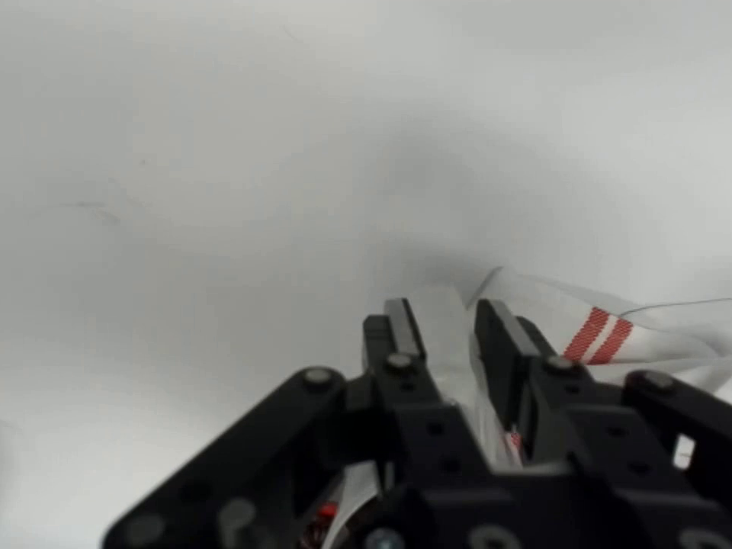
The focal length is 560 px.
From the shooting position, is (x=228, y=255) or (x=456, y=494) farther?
(x=228, y=255)

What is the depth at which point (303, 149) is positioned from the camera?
13.34 inches

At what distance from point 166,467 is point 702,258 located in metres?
0.363

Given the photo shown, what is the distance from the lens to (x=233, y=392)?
35.1cm

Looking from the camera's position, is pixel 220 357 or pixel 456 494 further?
pixel 220 357

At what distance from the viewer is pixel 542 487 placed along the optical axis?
0.095m

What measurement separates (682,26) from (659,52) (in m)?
0.020

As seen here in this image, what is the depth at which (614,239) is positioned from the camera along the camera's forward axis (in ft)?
1.165

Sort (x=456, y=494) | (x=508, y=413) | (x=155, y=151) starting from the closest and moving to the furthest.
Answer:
(x=456, y=494) → (x=508, y=413) → (x=155, y=151)

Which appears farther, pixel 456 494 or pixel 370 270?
pixel 370 270

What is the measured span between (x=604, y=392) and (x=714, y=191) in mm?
292

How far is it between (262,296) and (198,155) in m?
0.094

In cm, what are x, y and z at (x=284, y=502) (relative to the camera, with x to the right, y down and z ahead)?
(-1.5, 4.1, 9.9)

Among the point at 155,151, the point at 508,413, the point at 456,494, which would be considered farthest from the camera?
the point at 155,151

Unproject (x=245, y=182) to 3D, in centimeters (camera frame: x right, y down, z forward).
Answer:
(-7.4, -5.6, 33.9)

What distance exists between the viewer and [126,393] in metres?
0.347

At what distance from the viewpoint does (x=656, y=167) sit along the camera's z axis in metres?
0.353

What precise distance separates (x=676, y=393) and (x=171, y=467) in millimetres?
316

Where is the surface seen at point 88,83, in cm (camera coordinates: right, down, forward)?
(-16.7, -11.5, 32.8)

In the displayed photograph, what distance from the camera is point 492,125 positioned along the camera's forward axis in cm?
34.4

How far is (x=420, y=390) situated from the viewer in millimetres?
117

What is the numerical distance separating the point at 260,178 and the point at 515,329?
0.227 m

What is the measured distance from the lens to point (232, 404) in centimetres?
35.2
